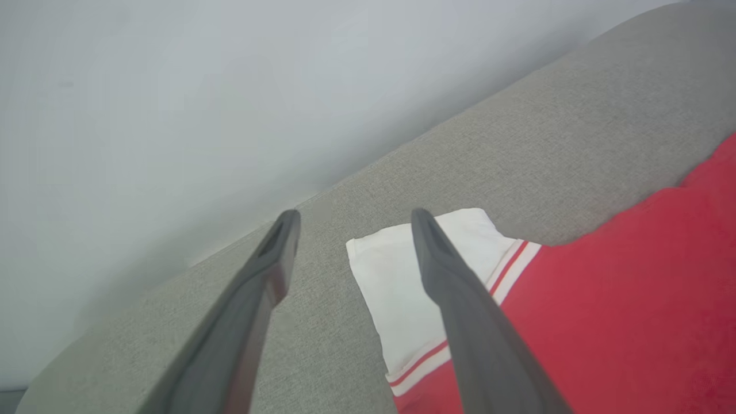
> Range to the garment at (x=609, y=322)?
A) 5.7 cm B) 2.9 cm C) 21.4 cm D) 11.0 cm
C
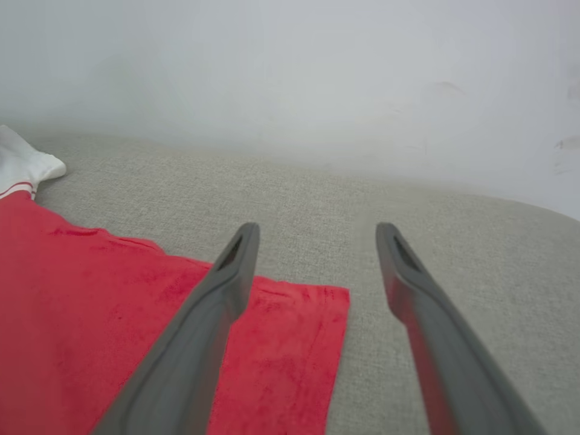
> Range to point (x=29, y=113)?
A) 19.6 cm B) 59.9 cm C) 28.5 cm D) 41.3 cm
B
